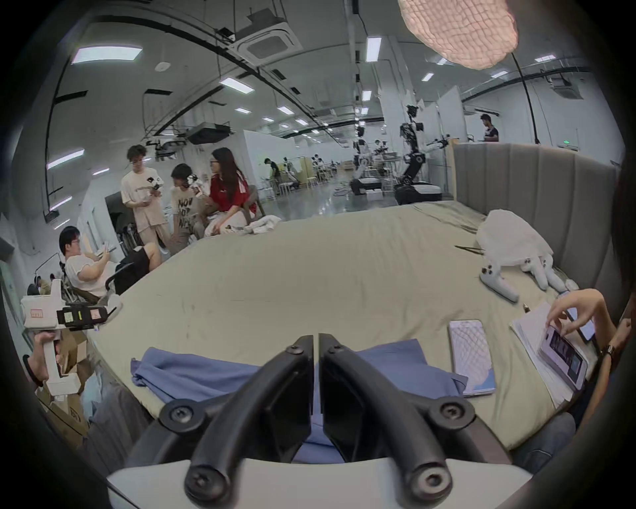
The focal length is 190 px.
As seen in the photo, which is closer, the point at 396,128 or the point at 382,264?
the point at 382,264

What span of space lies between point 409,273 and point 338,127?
295.51 inches

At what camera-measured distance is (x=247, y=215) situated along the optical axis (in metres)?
1.579

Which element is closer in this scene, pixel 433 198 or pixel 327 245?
pixel 327 245

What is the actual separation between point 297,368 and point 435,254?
570 millimetres

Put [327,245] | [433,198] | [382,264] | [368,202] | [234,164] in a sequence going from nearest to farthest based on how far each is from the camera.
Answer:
1. [382,264]
2. [327,245]
3. [234,164]
4. [433,198]
5. [368,202]

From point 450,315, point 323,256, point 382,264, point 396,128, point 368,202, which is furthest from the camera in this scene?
point 396,128

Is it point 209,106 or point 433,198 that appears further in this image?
point 209,106

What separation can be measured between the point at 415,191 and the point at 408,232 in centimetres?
200.9

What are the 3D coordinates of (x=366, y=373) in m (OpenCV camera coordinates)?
(0.019, 0.047, 0.064)

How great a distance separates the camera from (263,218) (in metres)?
1.129

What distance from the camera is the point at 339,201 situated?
153.92 inches

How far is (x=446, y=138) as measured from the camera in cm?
179.8

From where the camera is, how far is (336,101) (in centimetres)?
579.1

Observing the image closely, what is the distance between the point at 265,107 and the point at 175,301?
26.561 ft

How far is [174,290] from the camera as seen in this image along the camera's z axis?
631 millimetres

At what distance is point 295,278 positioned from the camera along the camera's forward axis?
0.550 m

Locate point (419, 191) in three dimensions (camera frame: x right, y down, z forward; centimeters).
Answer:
(136.7, -85.9, 223.1)

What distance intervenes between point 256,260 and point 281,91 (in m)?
6.738

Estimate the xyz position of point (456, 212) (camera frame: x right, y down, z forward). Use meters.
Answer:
(0.674, -0.207, 0.742)

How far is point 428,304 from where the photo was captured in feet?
1.144

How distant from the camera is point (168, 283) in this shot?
703 mm

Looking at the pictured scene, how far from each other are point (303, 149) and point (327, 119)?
1674mm
